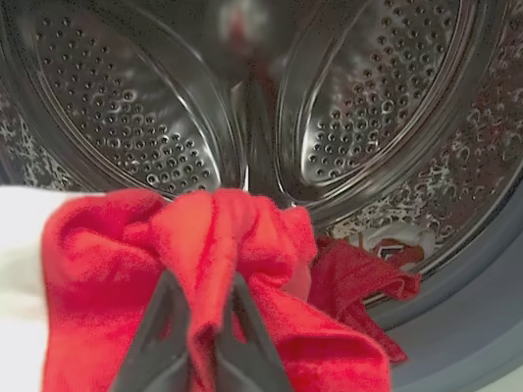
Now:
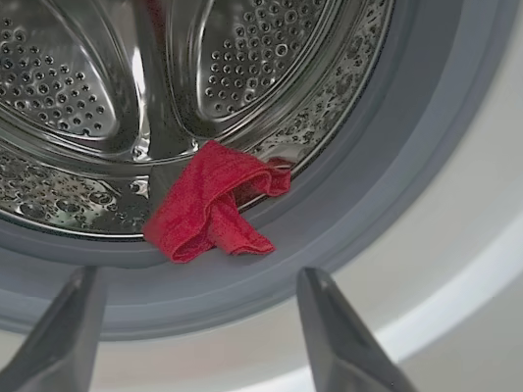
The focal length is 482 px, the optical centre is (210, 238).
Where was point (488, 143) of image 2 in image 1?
out of view
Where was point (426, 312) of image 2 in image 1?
out of view
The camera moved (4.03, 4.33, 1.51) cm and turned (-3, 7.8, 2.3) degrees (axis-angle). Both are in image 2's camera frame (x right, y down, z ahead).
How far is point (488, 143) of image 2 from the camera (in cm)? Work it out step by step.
Match in image 1: out of view, so can't triangulate
Estimated depth ≈ 21.6 cm
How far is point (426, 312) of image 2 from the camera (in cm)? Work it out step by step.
Match in image 1: out of view, so can't triangulate
Estimated depth ≈ 26.4 cm
